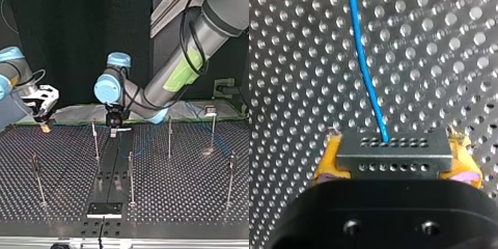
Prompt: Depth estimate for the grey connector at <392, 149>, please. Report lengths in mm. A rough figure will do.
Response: 113

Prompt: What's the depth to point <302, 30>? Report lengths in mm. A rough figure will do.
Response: 314

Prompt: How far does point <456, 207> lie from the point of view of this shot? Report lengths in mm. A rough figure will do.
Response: 77

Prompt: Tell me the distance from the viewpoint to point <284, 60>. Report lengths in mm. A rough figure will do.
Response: 339

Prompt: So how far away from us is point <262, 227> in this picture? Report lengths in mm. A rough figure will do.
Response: 458

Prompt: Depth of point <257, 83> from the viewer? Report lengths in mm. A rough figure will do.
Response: 362

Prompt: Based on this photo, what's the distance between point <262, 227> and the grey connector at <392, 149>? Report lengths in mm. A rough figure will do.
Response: 407

